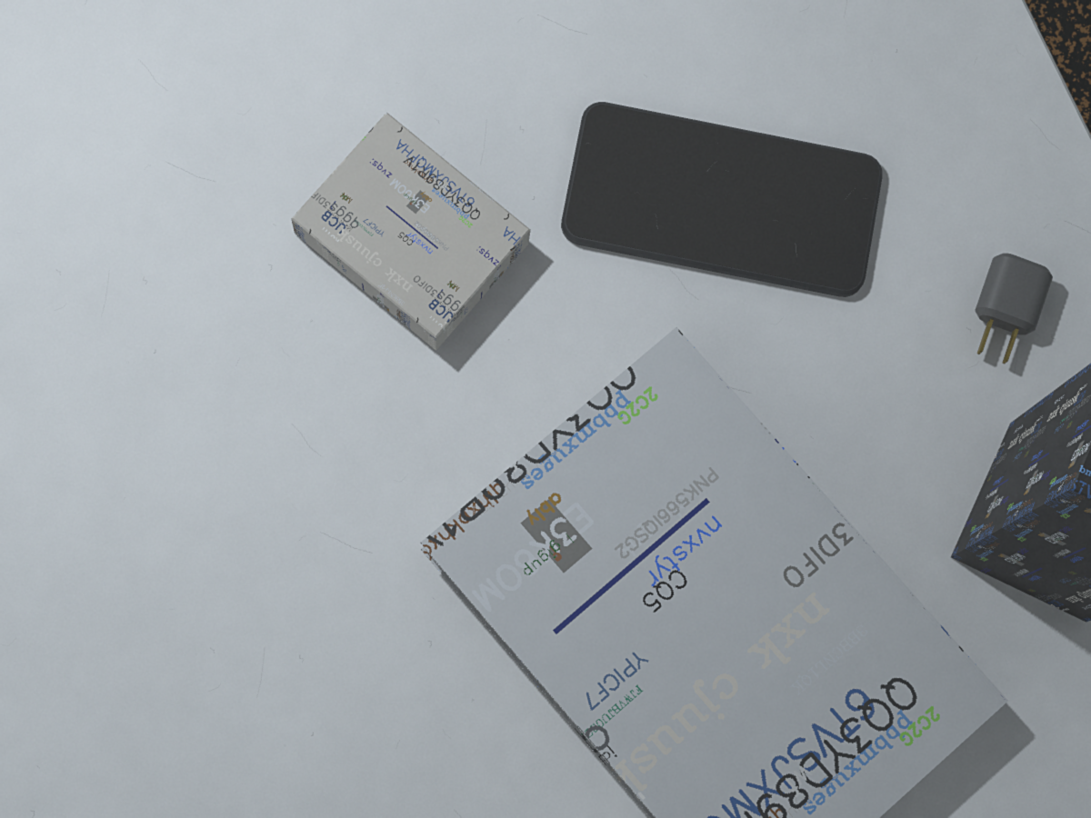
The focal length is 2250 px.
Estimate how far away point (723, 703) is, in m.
1.012
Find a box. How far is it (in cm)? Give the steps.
Position in the image: (411, 231)
Edges: (337, 169), (486, 292)
Apparent span = sqrt((486 - 337)**2 + (292 - 169)**2) = 193 px
Actual span ~ 9.0 cm
Distance = focal length * actual span / apparent span = 2250 * 9.0 / 193 = 104.9 cm
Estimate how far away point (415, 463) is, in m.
1.051
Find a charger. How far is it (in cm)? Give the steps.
Position in the image: (1012, 297)
Edges: (978, 299), (1039, 319)
Apparent span = sqrt((1039 - 978)**2 + (319 - 299)**2) = 64 px
Actual span ~ 3.0 cm
Distance = focal length * actual span / apparent span = 2250 * 3.0 / 64 = 105.5 cm
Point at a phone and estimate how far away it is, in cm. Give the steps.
Position in the image: (722, 199)
Edges: (572, 169), (872, 229)
Apparent span = sqrt((872 - 572)**2 + (229 - 169)**2) = 306 px
Actual span ~ 14.6 cm
Distance = focal length * actual span / apparent span = 2250 * 14.6 / 306 = 107.4 cm
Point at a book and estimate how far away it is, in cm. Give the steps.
Position in the image: (709, 609)
Edges: (584, 738), (839, 511)
Apparent span = sqrt((839 - 584)**2 + (738 - 511)**2) = 341 px
Actual span ~ 15.6 cm
Distance = focal length * actual span / apparent span = 2250 * 15.6 / 341 = 102.9 cm
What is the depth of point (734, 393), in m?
1.041
